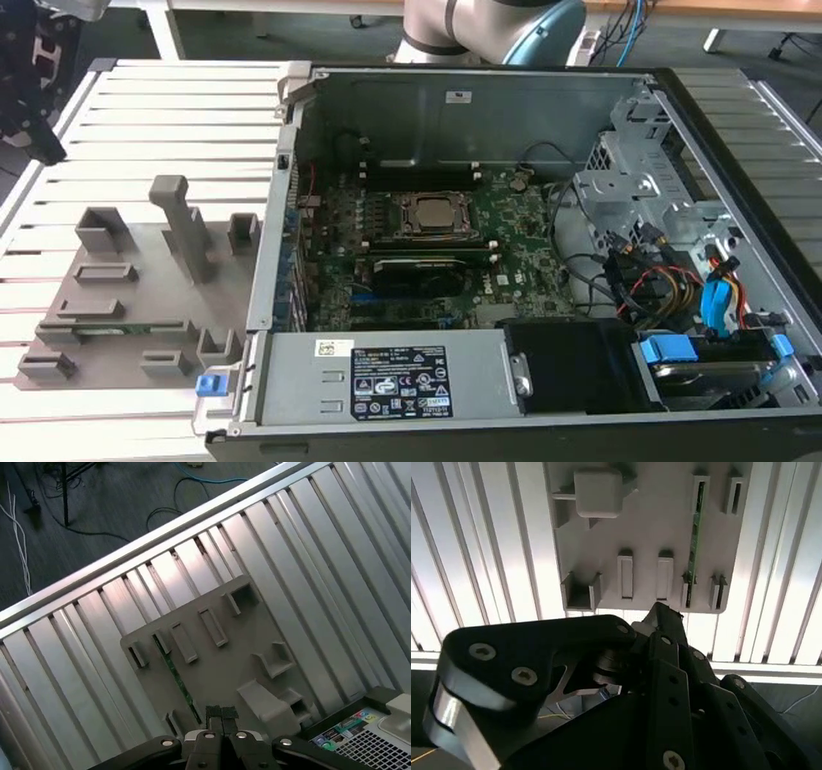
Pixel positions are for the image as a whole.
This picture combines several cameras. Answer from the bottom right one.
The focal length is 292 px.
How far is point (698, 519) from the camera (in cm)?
29.7
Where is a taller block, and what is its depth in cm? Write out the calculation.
Position in the image: (598, 492)
Opposite edges: (575, 495), (621, 495)
Size in pixels = 621 - 575 = 46 px
Physical size ≈ 3.0 cm
Distance from the camera = focal length × physical size / size in pixels = 292 × 3.0 / 46 = 19.0 cm
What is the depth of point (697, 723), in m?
0.094
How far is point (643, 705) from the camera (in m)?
0.088
